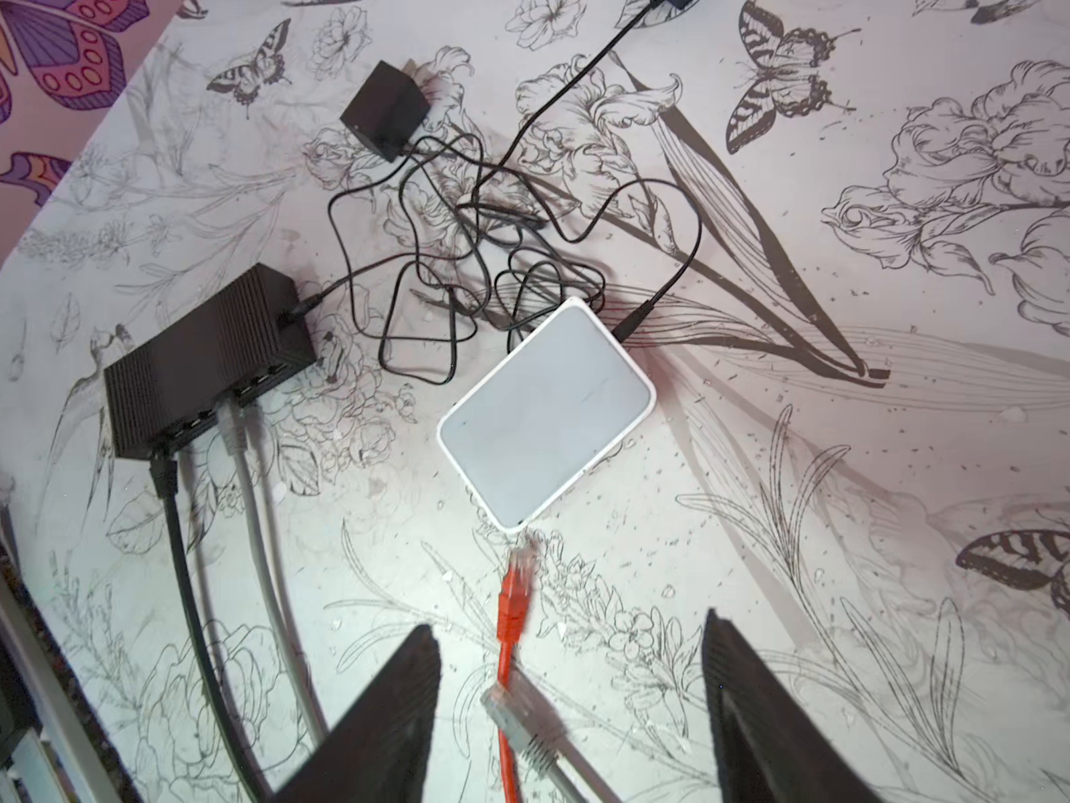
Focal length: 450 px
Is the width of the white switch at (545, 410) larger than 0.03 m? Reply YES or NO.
YES.

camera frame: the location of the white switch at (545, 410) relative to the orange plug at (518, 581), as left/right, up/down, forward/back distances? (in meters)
0.014 m to the right, 0.082 m up, 0.002 m forward.

